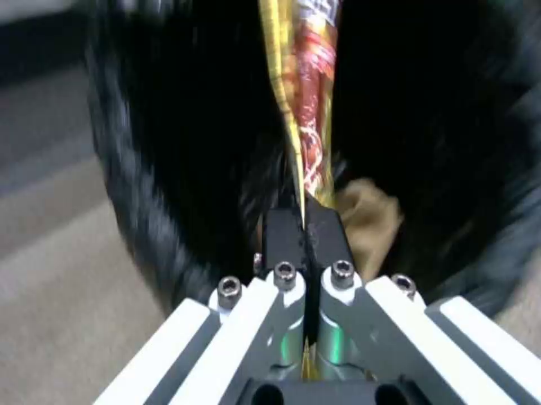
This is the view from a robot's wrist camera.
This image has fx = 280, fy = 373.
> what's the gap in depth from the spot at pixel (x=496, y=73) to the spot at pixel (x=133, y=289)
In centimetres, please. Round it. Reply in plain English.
The spot at pixel (x=133, y=289) sits 27 centimeters further back.
